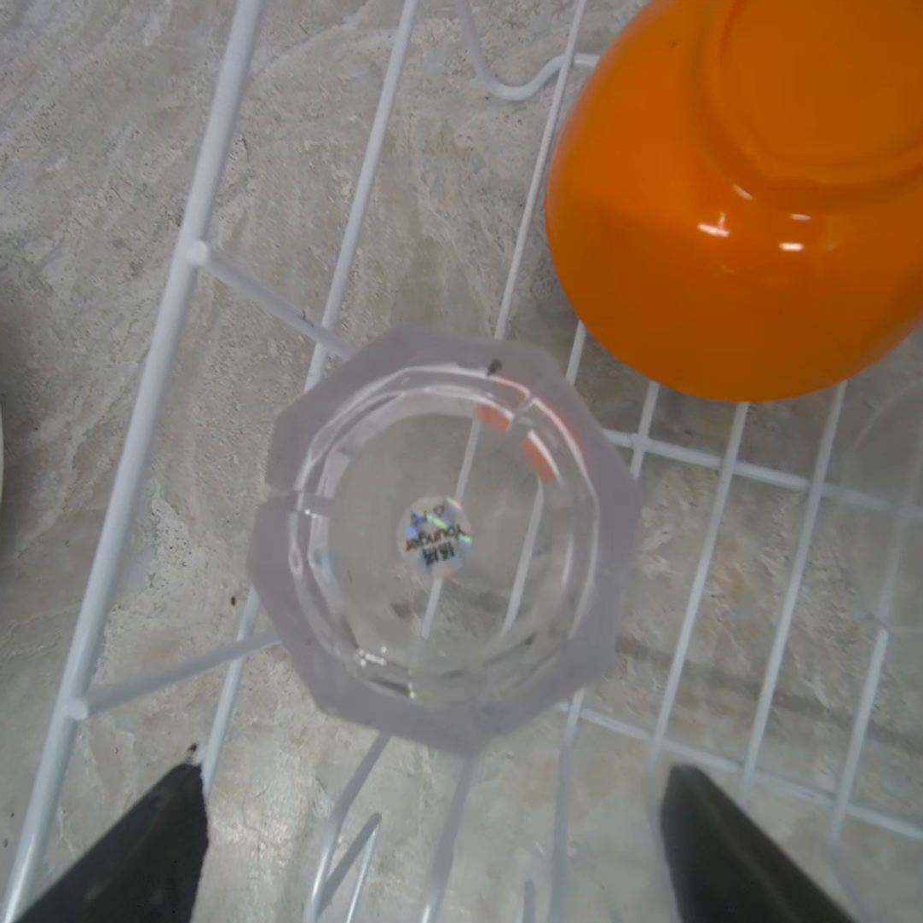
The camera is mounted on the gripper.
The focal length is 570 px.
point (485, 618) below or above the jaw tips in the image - Above
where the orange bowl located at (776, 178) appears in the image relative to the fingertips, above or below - Above
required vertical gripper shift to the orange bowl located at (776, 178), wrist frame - Up 8.5 centimetres
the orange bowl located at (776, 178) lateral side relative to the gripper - Right
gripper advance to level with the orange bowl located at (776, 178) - 7.3 centimetres
